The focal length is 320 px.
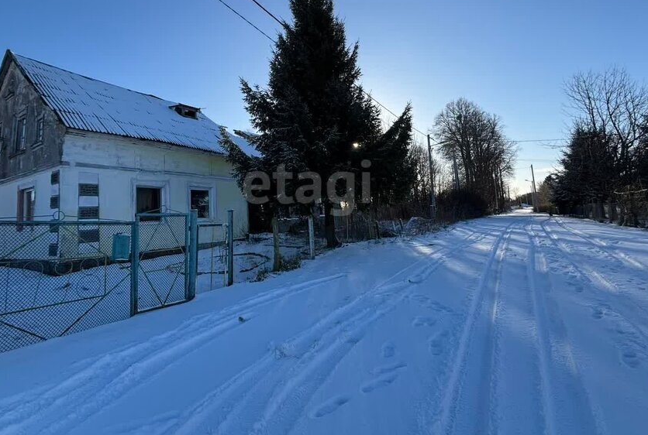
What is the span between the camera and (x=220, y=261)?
33.4ft

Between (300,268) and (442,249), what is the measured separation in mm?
4676

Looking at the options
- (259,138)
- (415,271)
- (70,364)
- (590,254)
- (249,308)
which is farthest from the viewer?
(259,138)

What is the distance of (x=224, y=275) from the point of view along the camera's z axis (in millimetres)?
7773

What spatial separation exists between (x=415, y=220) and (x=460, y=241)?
4.75m

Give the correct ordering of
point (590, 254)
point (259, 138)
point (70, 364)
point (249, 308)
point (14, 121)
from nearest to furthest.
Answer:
point (70, 364) < point (249, 308) < point (590, 254) < point (259, 138) < point (14, 121)

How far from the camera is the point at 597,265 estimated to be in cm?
692

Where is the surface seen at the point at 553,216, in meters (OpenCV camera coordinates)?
(24.23, -0.11, 35.51)

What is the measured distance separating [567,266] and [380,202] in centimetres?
554

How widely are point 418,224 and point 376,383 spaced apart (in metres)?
14.9

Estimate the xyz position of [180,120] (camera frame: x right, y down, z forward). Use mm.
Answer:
(-6714, -4549, 14792)

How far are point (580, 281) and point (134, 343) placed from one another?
694 cm

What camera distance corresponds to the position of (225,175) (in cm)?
1404

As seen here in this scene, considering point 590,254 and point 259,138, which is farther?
point 259,138

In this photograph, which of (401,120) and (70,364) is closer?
(70,364)

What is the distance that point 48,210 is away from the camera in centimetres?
987

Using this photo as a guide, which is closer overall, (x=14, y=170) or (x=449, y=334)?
(x=449, y=334)

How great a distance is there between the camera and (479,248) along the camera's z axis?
10.3 meters

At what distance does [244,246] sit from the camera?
1236 centimetres

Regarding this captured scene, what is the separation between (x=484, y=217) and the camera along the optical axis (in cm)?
3303

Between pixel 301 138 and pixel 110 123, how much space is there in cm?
702

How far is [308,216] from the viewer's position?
10.0 meters

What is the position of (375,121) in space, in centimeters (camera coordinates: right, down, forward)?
(167, -318, 1075)
